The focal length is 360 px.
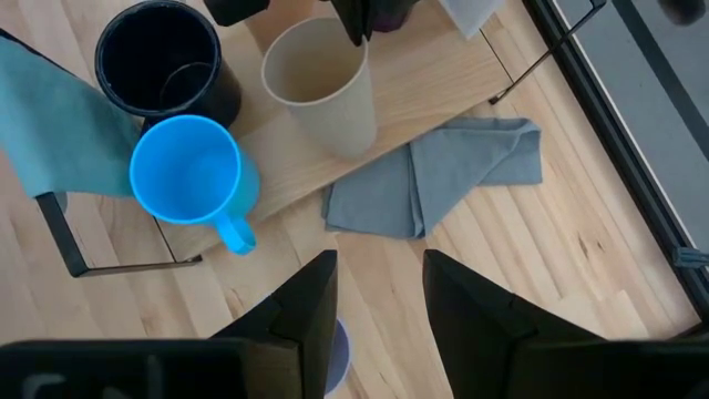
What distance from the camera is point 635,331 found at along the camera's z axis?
1.339 ft

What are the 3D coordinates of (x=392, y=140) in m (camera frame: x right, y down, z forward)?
(0.043, -0.066, 0.383)

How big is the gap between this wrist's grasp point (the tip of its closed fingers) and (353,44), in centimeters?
21.6

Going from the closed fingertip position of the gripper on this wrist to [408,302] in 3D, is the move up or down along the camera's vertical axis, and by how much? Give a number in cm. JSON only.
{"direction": "down", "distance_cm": 9.3}

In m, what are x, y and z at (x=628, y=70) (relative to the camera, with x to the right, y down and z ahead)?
(1.035, -0.495, 1.342)

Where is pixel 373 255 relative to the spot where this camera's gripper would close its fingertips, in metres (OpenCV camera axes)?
(0.014, 0.041, 0.301)

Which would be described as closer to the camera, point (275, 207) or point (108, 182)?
point (108, 182)

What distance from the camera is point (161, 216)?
0.272 metres

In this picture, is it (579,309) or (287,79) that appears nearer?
(287,79)

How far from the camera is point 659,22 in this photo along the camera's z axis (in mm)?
1363

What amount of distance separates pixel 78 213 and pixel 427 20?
0.448m

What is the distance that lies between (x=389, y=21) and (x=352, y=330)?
0.337 meters

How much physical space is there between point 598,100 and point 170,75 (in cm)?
47.9

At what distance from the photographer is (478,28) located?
0.368m

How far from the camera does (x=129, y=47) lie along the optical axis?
30.9 cm

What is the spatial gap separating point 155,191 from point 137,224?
0.138 meters

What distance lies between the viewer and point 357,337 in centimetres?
40.0

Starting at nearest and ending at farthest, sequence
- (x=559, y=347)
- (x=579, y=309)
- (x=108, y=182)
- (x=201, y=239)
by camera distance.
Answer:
(x=559, y=347)
(x=108, y=182)
(x=201, y=239)
(x=579, y=309)

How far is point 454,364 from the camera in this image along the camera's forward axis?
8.4cm

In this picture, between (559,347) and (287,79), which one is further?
(287,79)

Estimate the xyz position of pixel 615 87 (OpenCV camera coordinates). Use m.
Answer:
(0.979, -0.430, 1.334)

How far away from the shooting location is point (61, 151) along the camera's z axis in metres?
0.249

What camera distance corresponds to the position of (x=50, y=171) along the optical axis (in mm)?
234

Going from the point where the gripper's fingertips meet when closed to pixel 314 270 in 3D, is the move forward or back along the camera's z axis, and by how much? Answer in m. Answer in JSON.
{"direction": "back", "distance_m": 0.019}

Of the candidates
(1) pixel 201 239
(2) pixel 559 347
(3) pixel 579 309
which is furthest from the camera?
(3) pixel 579 309

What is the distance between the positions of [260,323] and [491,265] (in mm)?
393

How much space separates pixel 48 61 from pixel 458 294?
346mm
